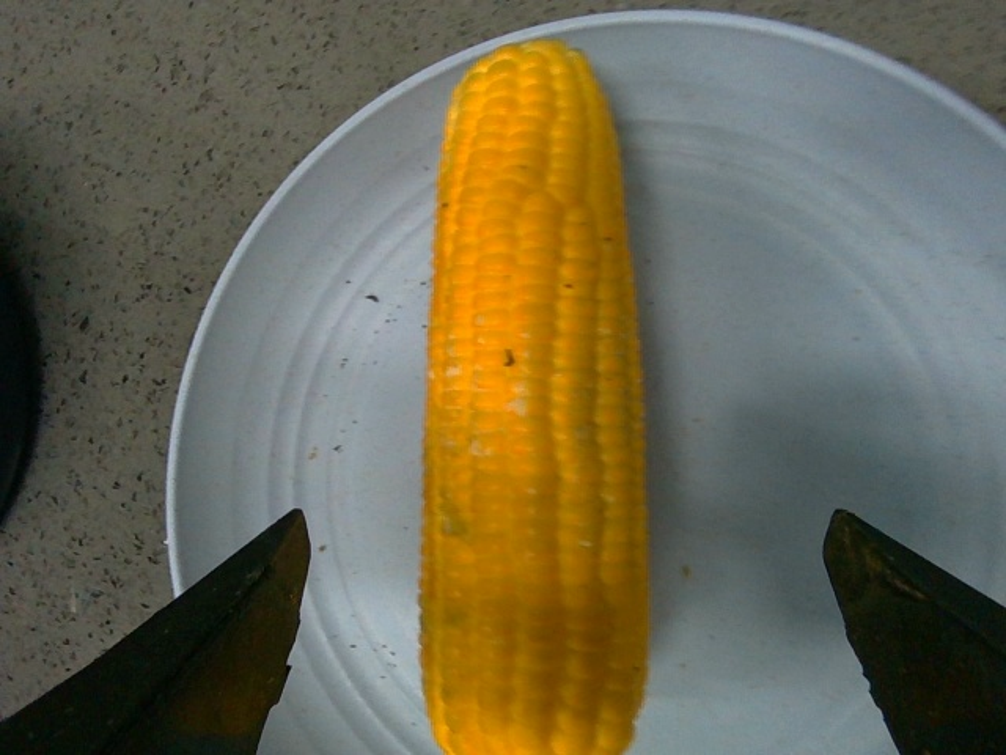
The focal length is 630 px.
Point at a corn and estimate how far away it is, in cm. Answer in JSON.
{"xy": [532, 582], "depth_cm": 11.6}
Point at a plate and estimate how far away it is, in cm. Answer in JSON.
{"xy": [815, 192], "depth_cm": 15.0}
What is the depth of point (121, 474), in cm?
19.6
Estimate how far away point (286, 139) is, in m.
0.192
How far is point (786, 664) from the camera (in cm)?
15.0
